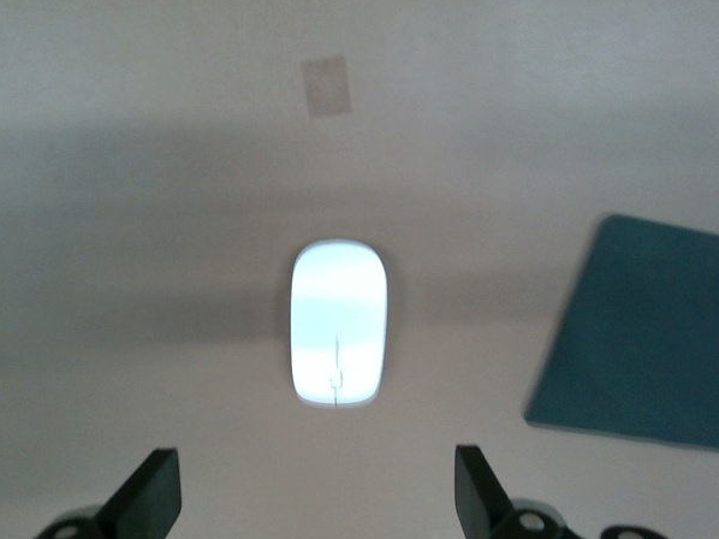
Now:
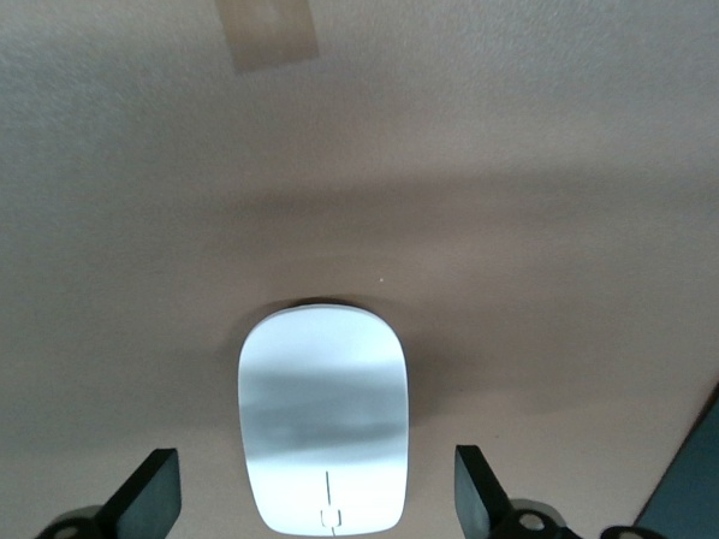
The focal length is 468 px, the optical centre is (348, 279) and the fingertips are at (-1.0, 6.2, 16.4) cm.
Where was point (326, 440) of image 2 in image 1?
[339, 328]
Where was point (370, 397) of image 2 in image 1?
[366, 303]
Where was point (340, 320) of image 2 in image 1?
[351, 252]
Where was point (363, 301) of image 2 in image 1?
[364, 244]
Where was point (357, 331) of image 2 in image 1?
[360, 261]
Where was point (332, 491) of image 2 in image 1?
[339, 357]
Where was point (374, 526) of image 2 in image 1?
[361, 392]
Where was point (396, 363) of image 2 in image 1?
[381, 285]
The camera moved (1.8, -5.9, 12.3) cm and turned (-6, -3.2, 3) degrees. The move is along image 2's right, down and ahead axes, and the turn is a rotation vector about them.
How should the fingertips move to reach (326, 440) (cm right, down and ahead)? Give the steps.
In image 1: (339, 328)
Lens distortion: small
Without the rotation = (339, 328) rotated by (6, 3.2, -3) degrees = (366, 279)
Parallax in y = 279 - 440 = -161 px
Pixels from centre = 279 - 279 = 0 px
Depth = (focal length * move down - pixels from centre * move ahead) / parallax = (468 * (-5.9) - 0 * 12.3) / (-161) = (-2761.2 - 0) / (-161) = -2761.2 / (-161) = 17.2 cm
Right of the camera = (x - centre x) * depth / focal length = (326 - 348) * 17.2 / 468 = -0.8 cm
Down from the camera = (y - centre y) * depth / focal length = (440 - 279) * 17.2 / 468 = 5.9 cm
Offset = (right, down, depth) - fingertips = (-0.8, 5.9, 17.2) - (-1.0, 6.2, 16.4) = (0.2, -0.3, 0.8) cm
Is that point where the fingertips would close? maybe
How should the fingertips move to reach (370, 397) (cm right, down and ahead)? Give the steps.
In image 1: (366, 303)
Lens distortion: small
Without the rotation = (366, 303) rotated by (6, 3.2, -3) degrees = (392, 252)
Parallax in y = 252 - 397 = -145 px
Pixels from centre = 252 - 279 = -27 px
Depth = (focal length * move down - pixels from centre * move ahead) / parallax = (468 * (-5.9) - (-27) * 12.3) / (-145) = (-2761.2 - (-332.1)) / (-145) = -2429.1 / (-145) = 16.8 cm
Right of the camera = (x - centre x) * depth / focal length = (370 - 348) * 16.8 / 468 = 0.8 cm
Down from the camera = (y - centre y) * depth / focal length = (397 - 279) * 16.8 / 468 = 4.2 cm
Offset = (right, down, depth) - fingertips = (0.8, 4.2, 16.8) - (-1.0, 6.2, 16.4) = (1.8, -2.0, 0.4) cm
Is that point where the fingertips would close? no
